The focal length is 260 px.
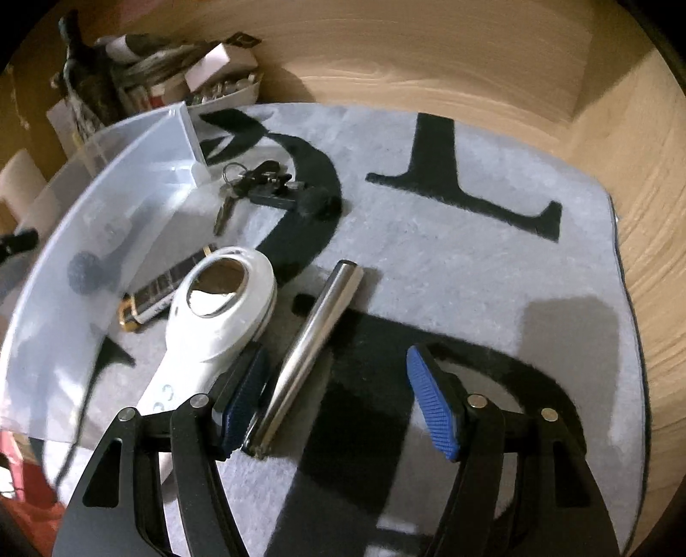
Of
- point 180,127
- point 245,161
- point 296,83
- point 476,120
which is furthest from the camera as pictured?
point 296,83

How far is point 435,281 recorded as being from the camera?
13.7 cm

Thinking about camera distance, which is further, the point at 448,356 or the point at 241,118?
the point at 241,118

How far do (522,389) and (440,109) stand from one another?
0.324m

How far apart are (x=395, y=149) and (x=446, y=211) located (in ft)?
0.266

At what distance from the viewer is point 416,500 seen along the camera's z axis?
80mm

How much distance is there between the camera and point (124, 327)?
4.74 inches

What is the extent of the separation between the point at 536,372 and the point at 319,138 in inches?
9.74

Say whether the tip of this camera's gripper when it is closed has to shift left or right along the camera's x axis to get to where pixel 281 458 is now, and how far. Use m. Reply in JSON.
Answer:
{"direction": "left", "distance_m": 0.025}

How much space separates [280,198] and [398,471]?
6.57 inches

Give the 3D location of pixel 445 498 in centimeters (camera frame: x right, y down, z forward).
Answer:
(4.7, 9.3, 7.9)

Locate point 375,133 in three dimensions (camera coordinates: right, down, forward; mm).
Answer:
(37, -142, 219)

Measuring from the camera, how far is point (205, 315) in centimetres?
9.6

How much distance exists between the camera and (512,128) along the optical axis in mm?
244

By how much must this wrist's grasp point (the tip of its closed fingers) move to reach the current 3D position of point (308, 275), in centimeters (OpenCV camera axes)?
(-1.6, -4.1, 1.4)

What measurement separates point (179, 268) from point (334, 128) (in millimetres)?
193

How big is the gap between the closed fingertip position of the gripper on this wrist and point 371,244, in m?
0.067

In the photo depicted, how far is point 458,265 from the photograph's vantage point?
5.61 inches

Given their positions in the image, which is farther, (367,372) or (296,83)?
(296,83)

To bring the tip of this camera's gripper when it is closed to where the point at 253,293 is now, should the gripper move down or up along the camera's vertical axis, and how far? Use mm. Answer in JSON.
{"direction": "up", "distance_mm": 33}

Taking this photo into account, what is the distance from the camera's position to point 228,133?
0.241 meters

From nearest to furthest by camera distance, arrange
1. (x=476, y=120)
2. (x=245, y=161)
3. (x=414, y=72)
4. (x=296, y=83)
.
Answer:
(x=245, y=161), (x=414, y=72), (x=476, y=120), (x=296, y=83)

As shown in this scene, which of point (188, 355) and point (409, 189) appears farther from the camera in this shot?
point (409, 189)

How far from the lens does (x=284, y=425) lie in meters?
0.102

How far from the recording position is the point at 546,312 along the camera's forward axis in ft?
0.399

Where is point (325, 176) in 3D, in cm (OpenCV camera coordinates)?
(-0.8, -8.2, 18.8)

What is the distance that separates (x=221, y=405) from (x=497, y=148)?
0.291 metres
